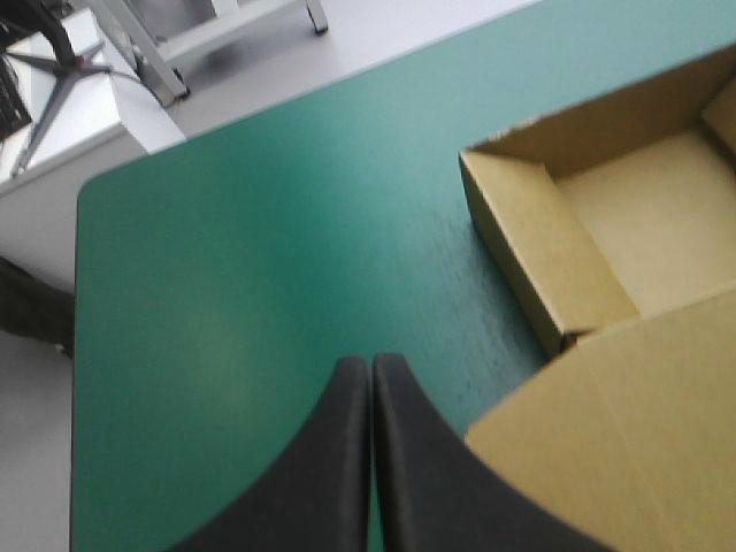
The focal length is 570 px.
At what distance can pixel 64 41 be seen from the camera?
125.8 cm

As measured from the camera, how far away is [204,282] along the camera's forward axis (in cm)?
60.0

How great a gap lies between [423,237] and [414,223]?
0.02 metres

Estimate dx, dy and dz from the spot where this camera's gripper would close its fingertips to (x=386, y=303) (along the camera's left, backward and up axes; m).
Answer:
(-0.020, -0.411, -0.020)

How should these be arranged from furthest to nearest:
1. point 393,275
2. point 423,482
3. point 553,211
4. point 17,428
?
point 17,428 > point 393,275 > point 553,211 > point 423,482

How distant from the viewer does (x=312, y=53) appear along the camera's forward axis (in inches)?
88.12

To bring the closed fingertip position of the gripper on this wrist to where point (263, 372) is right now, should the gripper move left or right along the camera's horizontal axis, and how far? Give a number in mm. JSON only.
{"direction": "left", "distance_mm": 94}

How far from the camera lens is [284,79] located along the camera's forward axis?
2.20m

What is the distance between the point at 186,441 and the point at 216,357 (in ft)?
0.26

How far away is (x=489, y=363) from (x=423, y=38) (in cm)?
185.5

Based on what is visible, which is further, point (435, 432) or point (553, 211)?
point (553, 211)

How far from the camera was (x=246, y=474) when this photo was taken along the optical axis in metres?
0.49

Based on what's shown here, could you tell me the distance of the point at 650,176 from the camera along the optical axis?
520 mm

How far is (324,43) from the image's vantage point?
2.25m

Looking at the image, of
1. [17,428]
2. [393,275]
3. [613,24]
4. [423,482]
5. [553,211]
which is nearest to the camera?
[423,482]

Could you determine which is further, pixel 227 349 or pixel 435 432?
pixel 227 349

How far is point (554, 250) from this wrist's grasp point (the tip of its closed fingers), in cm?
33.3

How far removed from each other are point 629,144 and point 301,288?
1.096ft

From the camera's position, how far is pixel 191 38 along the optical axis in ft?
7.37

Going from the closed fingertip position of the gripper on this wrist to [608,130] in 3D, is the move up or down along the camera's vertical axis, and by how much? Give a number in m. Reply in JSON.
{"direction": "up", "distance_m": 0.132}

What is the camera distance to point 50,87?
127.5cm

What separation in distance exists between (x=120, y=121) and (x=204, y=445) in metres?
0.89

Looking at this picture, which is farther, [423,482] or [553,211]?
[553,211]

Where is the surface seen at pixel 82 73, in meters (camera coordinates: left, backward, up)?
(0.636, -1.299, 0.396)

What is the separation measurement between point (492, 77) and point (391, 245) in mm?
234

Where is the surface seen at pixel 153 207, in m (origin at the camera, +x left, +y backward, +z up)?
(0.249, -0.676, 0.048)

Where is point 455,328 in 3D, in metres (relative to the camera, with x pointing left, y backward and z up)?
(-0.081, -0.502, -0.071)
